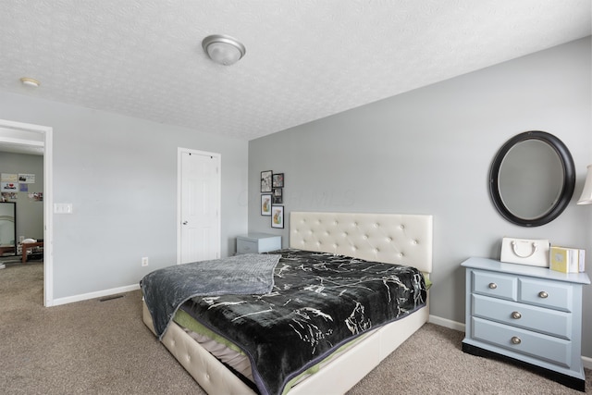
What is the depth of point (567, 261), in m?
1.921
